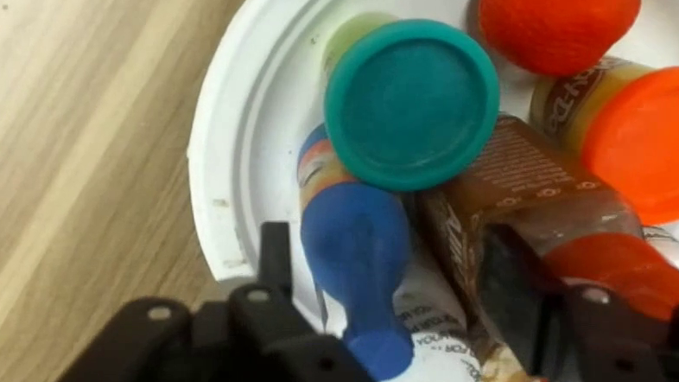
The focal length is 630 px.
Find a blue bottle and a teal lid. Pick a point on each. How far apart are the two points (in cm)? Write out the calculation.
Blue bottle: at (357, 242), depth ≈ 17.8 cm
Teal lid: at (414, 89), depth ≈ 18.3 cm
Difference across the image ≈ 4.7 cm
Depth difference = 18.3 − 17.8 = 0.5 cm
Total distance = √(difference across the image² + depth difference²) = √(4.7² + 0.5²) = 4.7 cm
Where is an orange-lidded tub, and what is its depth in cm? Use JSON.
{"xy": [656, 124], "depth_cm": 19.3}
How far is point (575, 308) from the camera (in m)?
0.120
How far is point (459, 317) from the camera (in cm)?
19.1
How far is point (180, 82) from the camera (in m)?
0.231
